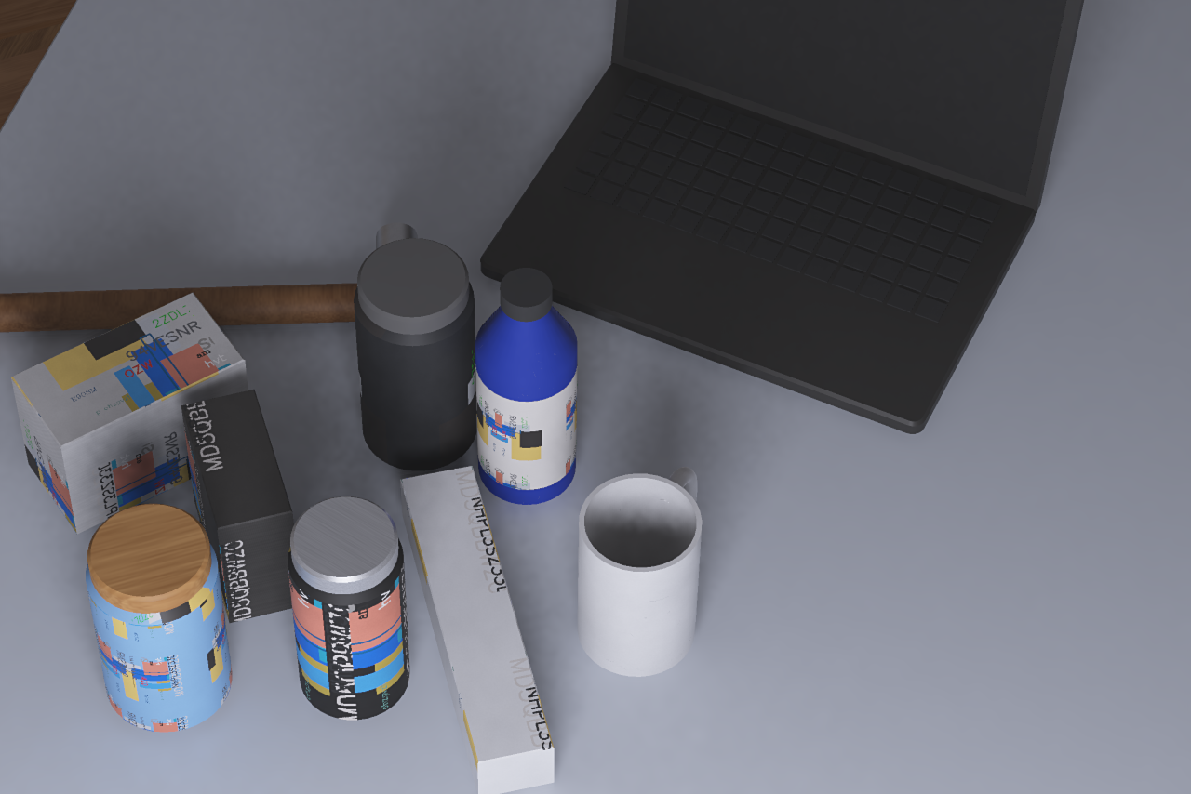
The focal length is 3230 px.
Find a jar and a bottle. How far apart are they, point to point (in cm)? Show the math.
Jar: pixel (349, 608), depth ≈ 176.6 cm
Bottle: pixel (527, 393), depth ≈ 187.5 cm
Offset across the image ≈ 15.1 cm
Depth offset = 187.5 − 176.6 = 10.9 cm
Distance = √(offset across the image² + depth offset²) = √(15.1² + 10.9²) = 18.6 cm
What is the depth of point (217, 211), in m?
2.11
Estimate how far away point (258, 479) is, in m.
1.85
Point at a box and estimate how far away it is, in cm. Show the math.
Position in the image: (241, 502)
Edge pixels: (212, 398), (273, 612)
Size in pixels = √((273 − 212)² + (612 − 398)²) = 223 px
Physical size ≈ 13.1 cm
Distance = focal length × physical size / size in pixels = 3230 × 13.1 / 223 = 189.7 cm
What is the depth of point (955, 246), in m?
2.08
